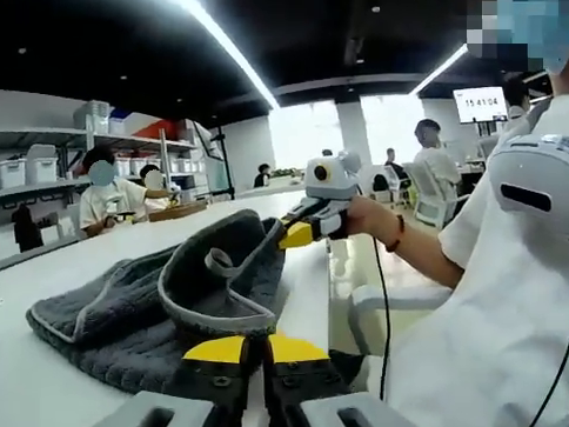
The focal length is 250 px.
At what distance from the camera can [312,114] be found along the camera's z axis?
5.709m

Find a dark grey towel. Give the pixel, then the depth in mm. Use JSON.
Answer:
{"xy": [125, 320], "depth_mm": 158}

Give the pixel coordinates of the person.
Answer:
(530, 297)

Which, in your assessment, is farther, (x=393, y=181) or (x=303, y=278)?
(x=393, y=181)

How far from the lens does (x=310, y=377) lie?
2.76 inches

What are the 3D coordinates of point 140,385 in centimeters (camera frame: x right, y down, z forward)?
(-8.7, 10.9, 10.9)

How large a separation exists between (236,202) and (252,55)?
115.15 inches

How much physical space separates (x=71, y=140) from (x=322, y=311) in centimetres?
313.7

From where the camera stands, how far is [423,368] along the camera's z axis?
196 mm

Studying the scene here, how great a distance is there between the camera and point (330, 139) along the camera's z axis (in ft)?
18.777

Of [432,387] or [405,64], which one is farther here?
[405,64]

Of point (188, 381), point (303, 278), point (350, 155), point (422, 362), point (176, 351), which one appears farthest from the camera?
point (350, 155)

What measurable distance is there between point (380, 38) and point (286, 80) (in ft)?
7.039

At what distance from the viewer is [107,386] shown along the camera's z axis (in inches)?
4.38

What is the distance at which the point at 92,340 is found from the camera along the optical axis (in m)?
0.136

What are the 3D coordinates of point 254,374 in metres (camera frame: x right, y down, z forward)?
(-0.017, 0.106, 0.139)

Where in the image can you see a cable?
(385, 297)

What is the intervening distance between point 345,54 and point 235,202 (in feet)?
12.099

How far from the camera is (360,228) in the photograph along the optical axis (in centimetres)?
40.6

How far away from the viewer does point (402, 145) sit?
551.9 cm
